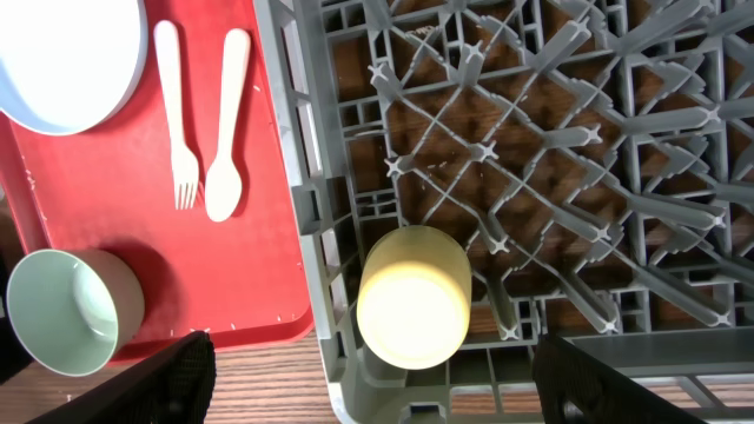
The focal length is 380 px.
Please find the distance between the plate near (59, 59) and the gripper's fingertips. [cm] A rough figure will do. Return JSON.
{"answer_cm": 42}
